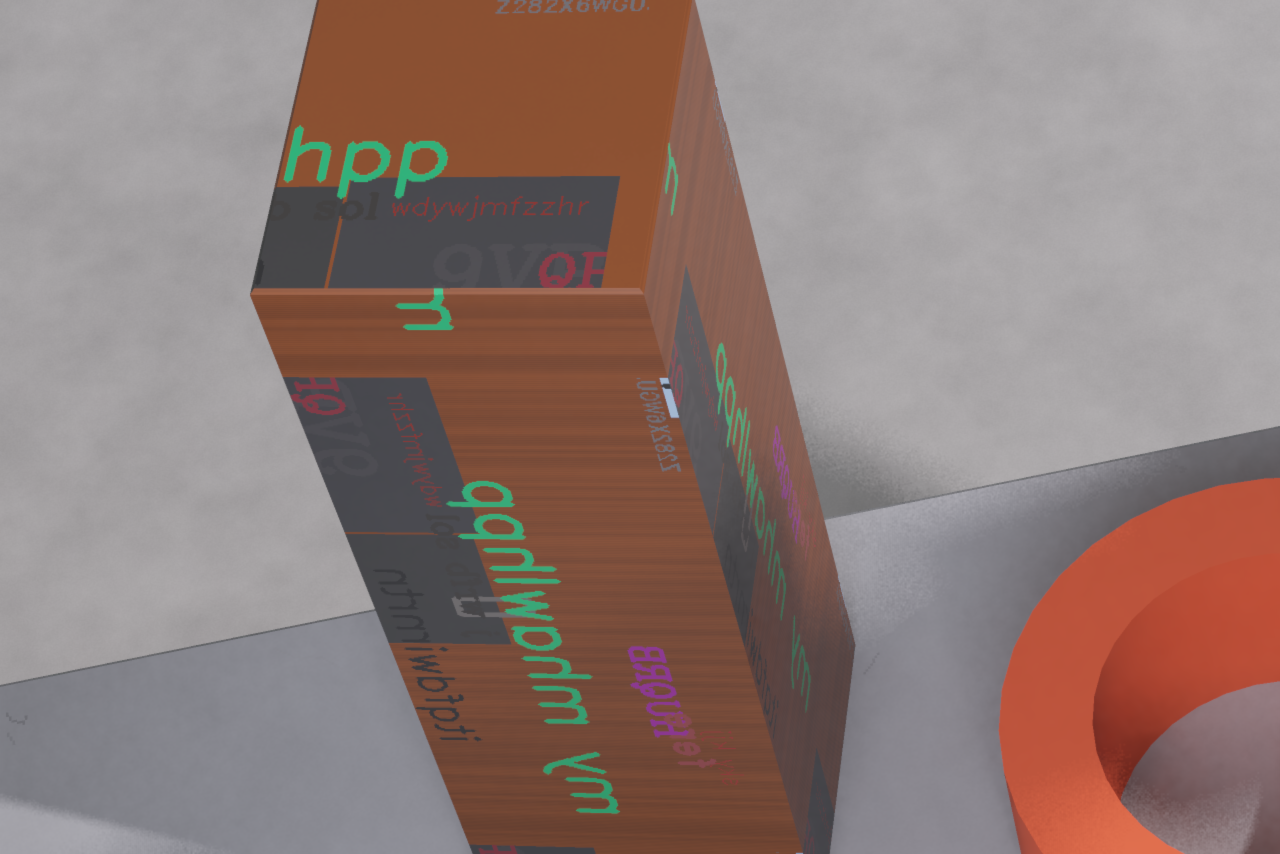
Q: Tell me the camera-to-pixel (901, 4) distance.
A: It's roughly 2.13 m from the lens.
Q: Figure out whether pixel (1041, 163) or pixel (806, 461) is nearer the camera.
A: I'd say pixel (806, 461).
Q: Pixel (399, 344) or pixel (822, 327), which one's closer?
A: Pretty sure it's pixel (399, 344).
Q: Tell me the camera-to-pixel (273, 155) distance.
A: That's 2.15 m.
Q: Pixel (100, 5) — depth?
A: Looks like 2.23 m.
